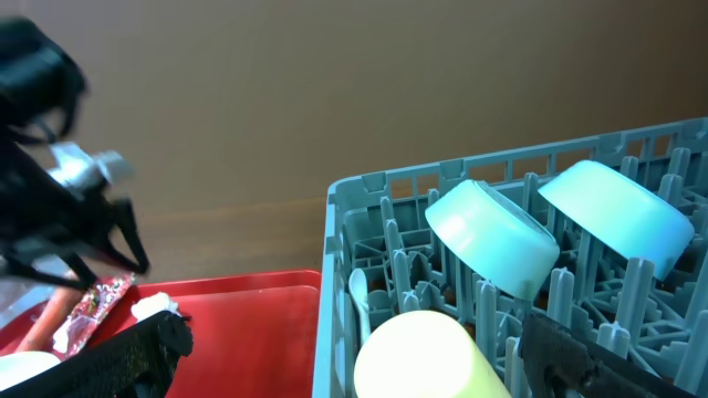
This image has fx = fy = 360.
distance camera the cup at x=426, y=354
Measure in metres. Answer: 0.153 m
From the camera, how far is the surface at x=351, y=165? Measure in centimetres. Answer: 62.1 cm
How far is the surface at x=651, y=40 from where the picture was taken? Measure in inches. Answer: 19.6 in
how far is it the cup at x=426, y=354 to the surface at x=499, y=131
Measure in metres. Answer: 0.495 m
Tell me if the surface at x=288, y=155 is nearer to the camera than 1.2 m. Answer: yes
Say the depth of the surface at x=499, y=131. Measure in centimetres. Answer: 56.9 cm
